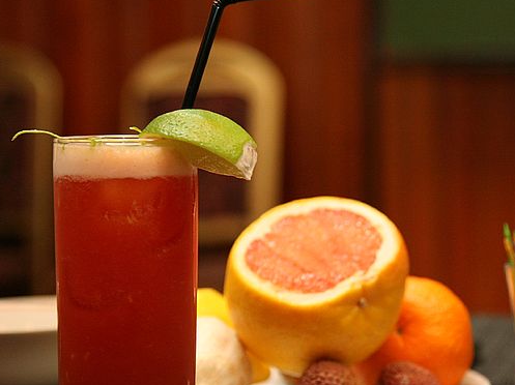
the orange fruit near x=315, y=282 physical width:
94 millimeters
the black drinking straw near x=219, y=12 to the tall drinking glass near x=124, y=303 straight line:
133 millimeters
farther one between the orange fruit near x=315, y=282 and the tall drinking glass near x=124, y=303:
the orange fruit
